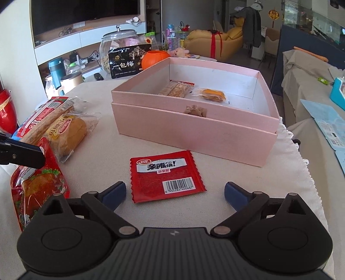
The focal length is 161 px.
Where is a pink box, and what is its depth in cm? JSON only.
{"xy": [194, 133], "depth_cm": 18.2}
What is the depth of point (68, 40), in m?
1.21
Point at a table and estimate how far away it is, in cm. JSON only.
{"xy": [215, 163], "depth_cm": 18.3}
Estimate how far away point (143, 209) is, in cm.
14.1
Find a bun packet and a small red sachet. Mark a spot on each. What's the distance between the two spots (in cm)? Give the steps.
Bun packet: pixel (67, 133), depth ≈ 18.4 cm
Small red sachet: pixel (167, 175), depth ≈ 16.7 cm
Offset across the image ≈ 14.8 cm
Depth offset = 18.4 - 16.7 = 1.7 cm
Distance = √(offset across the image² + depth offset²) = √(14.8² + 1.7²) = 14.9 cm
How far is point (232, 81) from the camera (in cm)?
30.5
